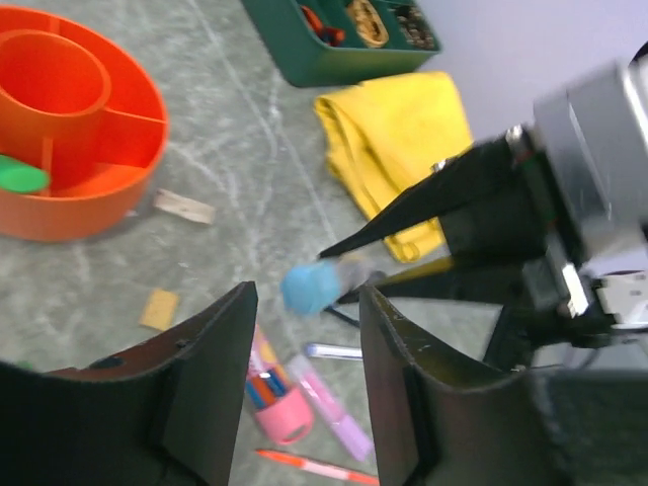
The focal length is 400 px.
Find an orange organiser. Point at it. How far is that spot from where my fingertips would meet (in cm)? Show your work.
Where the fingertips would meet: at (306, 292), depth ≈ 14.9 cm
Orange organiser: at (84, 116), depth ≈ 24.5 cm
Forward = object depth − fingertip depth = 24.5 − 14.9 = 9.6 cm
Right of the fingertips ≈ -14.3 cm
Down from the fingertips ≈ -9.8 cm
Straight-line distance = √(forward² + right² + down²) = √(9.6² + (-14.3)² + (-9.8)²) = 19.8 cm
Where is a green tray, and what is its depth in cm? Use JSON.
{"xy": [309, 63], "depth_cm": 50.1}
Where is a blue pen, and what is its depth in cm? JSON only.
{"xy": [257, 400], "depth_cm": 32.2}
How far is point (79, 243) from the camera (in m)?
0.323
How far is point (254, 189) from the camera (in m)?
0.441
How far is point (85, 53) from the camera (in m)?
0.257
